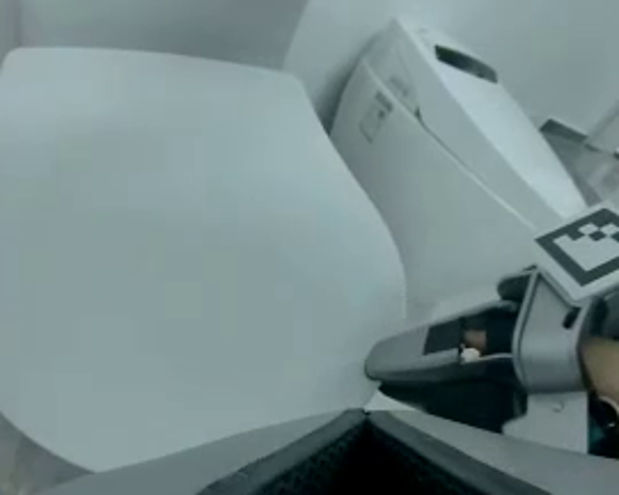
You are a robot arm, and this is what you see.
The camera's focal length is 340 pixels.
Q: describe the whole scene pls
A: A large, plain white surface with rounded corners fills the left and middle of the view, and a white rounded object with a dark opening near its top stands behind it on the right. Gray and black gripper parts come in from the bottom and right, one carrying a black and white fiducial tag. The image is a bit blurry with a cool greenish tint.
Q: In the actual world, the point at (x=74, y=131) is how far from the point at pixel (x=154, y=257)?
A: I get 14.6 centimeters.
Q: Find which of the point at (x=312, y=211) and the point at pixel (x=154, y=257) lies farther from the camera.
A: Farther: the point at (x=312, y=211)
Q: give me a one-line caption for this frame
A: A wrist or gripper camera looks at a big smooth white panel, with a white appliance-like object behind it and gripper hardware along the bottom and right.
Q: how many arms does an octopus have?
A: An octopus has eight arms.
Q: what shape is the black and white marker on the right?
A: Square, partly cut off
